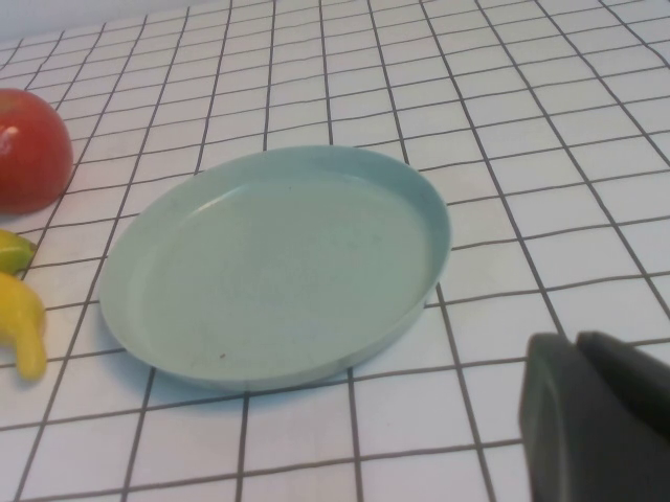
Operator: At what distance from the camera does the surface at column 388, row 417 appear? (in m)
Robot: 0.288 metres.
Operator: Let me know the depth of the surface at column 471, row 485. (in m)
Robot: 0.255 metres.
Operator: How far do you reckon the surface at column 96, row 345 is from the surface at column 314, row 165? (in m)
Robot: 0.181 metres.
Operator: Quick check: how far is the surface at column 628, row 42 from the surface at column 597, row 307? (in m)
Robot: 0.315 metres.
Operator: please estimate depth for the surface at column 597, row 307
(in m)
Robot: 0.316 metres.
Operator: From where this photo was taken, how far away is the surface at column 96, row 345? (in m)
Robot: 0.354 metres.
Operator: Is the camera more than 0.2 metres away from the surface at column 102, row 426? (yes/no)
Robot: Yes.
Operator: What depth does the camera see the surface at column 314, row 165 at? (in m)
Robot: 0.431 metres.
